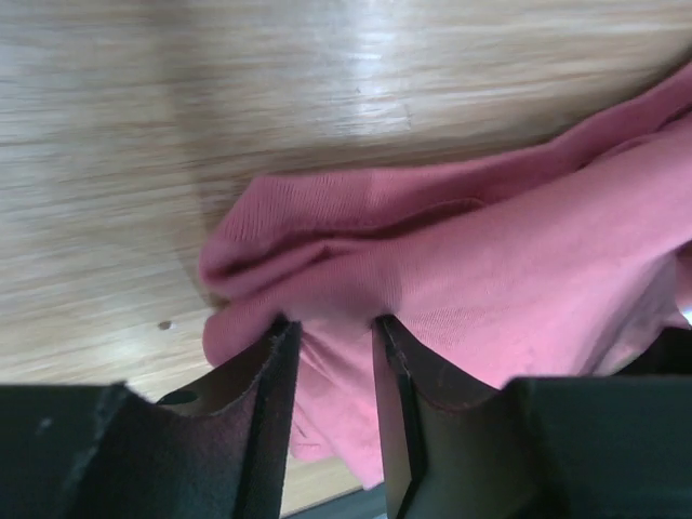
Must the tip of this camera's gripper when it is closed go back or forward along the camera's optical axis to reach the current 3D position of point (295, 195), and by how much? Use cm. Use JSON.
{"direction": "back", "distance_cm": 3.3}

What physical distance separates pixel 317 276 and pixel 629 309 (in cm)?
16.3

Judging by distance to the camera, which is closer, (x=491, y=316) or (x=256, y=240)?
(x=256, y=240)

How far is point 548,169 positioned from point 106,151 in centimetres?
13.0

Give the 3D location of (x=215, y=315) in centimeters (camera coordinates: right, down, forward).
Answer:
(-4.3, 1.7, 13.8)

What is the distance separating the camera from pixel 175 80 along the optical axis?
8.8 cm

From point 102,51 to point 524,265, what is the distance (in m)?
0.132

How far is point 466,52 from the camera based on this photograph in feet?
0.350

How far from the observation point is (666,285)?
19.2cm

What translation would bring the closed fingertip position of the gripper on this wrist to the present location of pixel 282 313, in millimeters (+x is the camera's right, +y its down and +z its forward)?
(-16, -2, -18)

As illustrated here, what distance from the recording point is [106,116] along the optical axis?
0.288 ft

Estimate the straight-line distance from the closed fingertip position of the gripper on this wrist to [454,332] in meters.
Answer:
0.049

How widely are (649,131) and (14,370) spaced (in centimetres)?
22.1

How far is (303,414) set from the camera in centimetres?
17.9

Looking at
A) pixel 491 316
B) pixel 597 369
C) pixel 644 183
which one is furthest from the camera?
pixel 597 369

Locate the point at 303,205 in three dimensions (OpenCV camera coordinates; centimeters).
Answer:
(-1.2, -1.6, 11.9)

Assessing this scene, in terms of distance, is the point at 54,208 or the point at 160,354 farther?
the point at 160,354

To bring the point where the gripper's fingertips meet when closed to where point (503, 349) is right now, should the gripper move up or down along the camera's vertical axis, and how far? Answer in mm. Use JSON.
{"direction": "down", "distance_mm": 21}

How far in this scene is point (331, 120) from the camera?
0.107m

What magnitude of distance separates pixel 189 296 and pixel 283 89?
7.1cm

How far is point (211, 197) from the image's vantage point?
0.361 feet

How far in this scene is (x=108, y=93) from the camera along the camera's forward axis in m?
0.085

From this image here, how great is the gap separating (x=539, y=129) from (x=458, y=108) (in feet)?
0.112

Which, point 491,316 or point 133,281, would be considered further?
point 491,316

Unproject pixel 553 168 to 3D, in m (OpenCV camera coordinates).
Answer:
(0.069, -0.031, 0.142)

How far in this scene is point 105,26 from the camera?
0.253ft

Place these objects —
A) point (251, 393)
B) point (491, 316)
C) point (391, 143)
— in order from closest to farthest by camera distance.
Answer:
point (251, 393)
point (391, 143)
point (491, 316)
